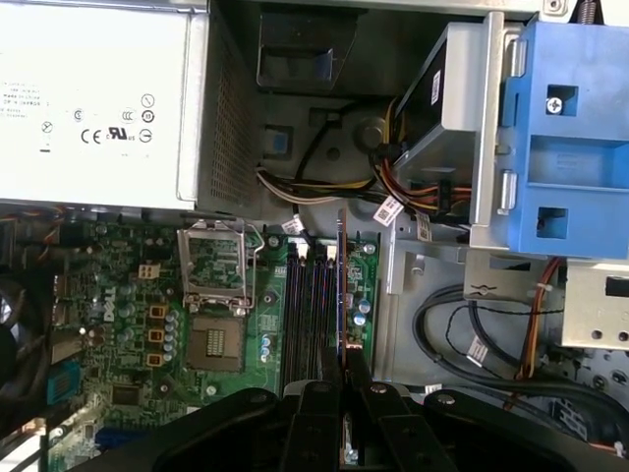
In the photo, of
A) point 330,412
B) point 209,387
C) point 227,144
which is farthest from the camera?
point 209,387

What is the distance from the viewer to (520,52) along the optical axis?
0.14m

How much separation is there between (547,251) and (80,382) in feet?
1.08

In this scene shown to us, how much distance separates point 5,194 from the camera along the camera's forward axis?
15.2 cm

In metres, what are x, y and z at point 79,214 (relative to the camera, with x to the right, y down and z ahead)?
(-0.180, -0.019, 0.294)

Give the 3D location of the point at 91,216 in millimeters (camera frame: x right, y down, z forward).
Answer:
(-173, -18, 298)

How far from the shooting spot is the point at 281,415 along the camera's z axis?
0.11 metres

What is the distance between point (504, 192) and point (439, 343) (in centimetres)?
19.1

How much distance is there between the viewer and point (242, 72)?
211mm

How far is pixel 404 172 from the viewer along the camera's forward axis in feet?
0.81

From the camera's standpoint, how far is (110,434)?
0.30m

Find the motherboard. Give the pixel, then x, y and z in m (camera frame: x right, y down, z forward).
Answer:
(119, 325), at (-0.151, 0.066, 0.297)

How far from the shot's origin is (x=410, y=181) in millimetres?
265

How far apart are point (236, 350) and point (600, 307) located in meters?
0.23

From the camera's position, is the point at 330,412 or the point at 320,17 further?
the point at 320,17

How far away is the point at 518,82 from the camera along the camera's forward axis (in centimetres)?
14.2

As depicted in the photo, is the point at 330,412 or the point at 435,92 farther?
the point at 435,92

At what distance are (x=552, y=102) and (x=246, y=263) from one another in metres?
0.21
